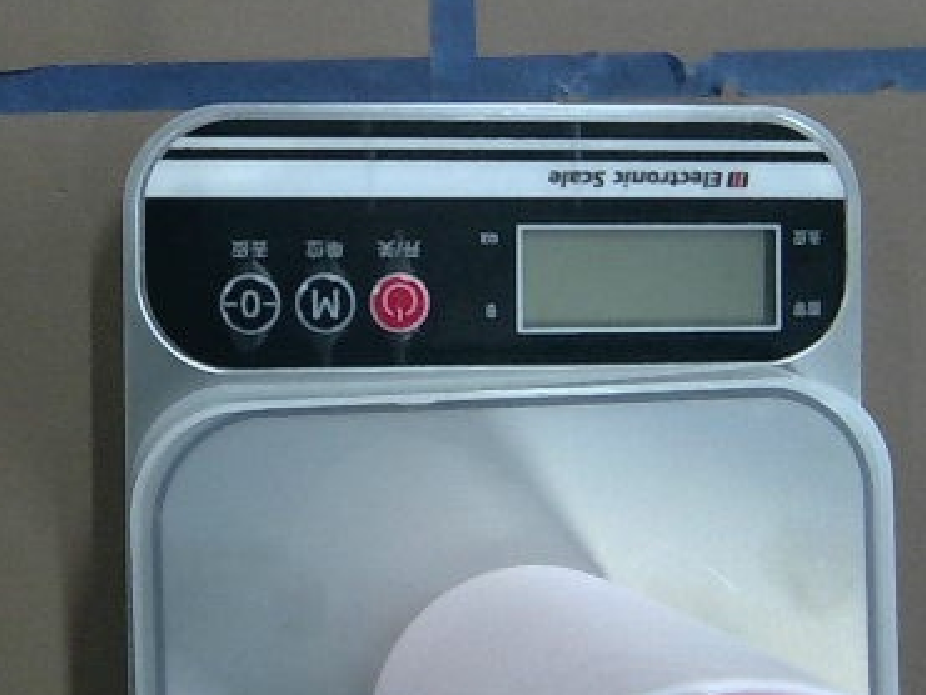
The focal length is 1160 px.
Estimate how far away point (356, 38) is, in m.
0.247
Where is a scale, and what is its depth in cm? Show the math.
Position in the image: (444, 343)
Endpoints: (130, 489), (890, 473)
Size in the image = √((890 − 130)² + (489 − 473)²) = 760 px
Actual size ≈ 14.4 cm
Depth = focal length × actual size / size in the image = 1160 × 14.4 / 760 = 22.0 cm
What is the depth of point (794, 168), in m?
0.235
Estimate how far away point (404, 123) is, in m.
0.228
